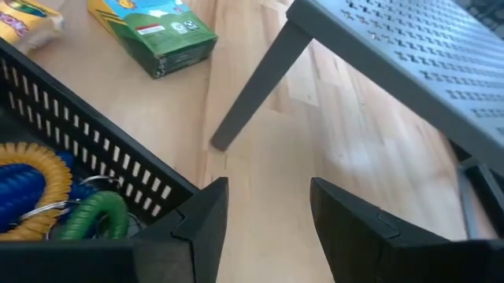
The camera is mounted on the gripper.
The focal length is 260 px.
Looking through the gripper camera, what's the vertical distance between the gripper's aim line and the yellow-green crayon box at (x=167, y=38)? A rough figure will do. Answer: Moving 0.06 m up aligns it.
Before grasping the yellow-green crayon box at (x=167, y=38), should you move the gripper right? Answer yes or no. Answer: No
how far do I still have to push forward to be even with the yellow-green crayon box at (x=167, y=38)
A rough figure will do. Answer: 0.14 m or so.
